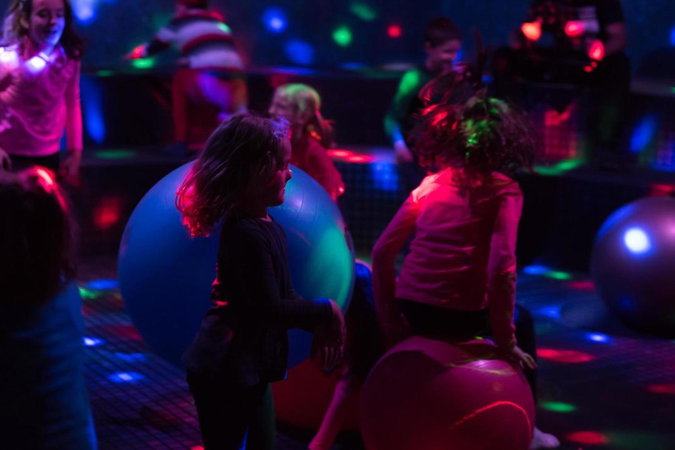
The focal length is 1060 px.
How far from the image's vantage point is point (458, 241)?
3.66 m

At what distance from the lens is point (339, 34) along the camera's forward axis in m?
9.76

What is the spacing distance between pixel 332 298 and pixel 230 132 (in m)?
0.96

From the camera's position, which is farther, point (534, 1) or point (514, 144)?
point (534, 1)

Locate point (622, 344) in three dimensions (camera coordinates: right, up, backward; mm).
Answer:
(1459, -612, -5522)

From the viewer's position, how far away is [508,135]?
12.1 feet

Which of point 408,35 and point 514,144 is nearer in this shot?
point 514,144

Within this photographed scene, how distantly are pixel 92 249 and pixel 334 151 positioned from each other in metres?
1.87

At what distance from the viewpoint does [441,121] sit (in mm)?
3787

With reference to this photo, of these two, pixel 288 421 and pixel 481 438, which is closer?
pixel 481 438

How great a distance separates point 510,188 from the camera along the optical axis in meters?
3.66

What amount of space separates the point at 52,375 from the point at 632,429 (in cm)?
281

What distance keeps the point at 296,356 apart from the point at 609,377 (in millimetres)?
1972

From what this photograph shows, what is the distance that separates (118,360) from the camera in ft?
16.5

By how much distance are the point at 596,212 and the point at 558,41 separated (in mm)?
1231

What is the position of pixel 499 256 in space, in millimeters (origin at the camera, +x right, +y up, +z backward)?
(534, -102, -3528)

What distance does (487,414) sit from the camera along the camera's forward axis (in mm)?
3395

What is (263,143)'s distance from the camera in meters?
2.83

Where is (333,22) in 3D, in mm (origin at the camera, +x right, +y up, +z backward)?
(-37, 1855, -9721)

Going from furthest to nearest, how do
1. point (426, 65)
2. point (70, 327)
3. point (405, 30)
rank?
point (405, 30), point (426, 65), point (70, 327)

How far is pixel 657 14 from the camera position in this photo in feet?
28.5

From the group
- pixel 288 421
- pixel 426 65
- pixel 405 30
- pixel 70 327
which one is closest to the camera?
pixel 70 327

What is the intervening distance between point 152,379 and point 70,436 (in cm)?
251
